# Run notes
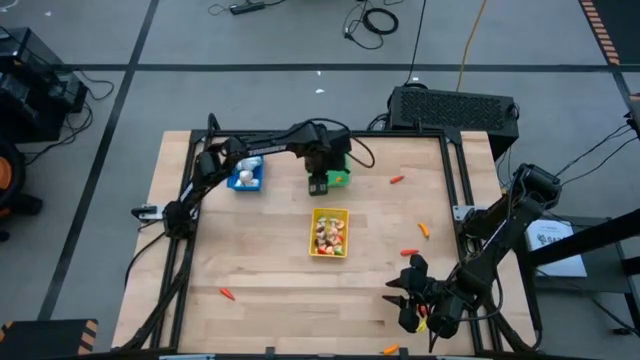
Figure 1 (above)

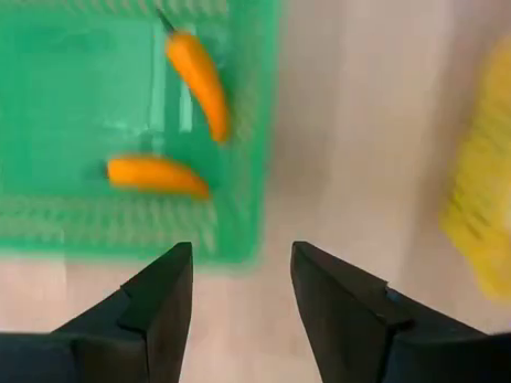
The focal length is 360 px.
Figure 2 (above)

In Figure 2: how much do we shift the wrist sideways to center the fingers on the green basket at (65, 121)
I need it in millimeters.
Left: 85 millimeters
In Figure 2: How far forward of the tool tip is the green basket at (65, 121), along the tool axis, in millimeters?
~88 millimeters
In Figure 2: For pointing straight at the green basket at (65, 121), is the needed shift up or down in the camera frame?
Up
